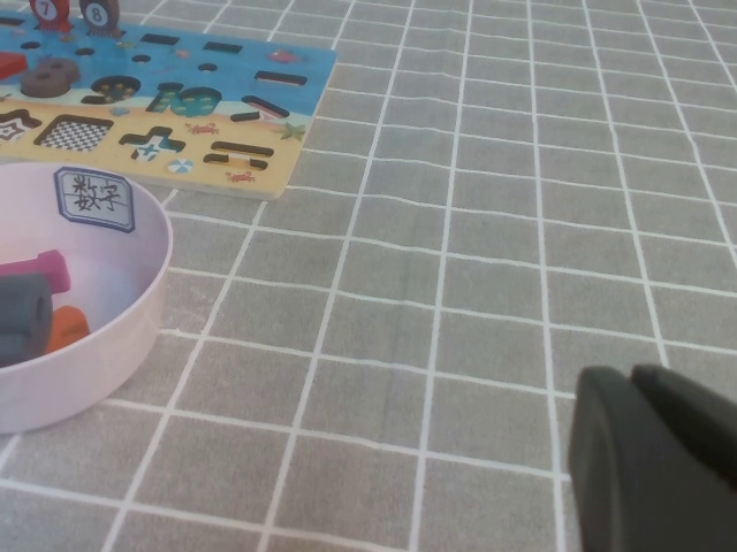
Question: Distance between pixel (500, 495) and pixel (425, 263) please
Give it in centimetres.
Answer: About 13 cm.

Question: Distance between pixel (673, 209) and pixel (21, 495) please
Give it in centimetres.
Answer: About 34 cm.

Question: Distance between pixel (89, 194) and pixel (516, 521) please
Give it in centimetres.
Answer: About 23 cm.

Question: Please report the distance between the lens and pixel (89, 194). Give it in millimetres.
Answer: The camera is 315 mm from pixel (89, 194).

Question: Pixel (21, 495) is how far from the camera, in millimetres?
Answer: About 247 mm from the camera.

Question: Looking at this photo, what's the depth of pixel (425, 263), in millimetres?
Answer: 347 mm.

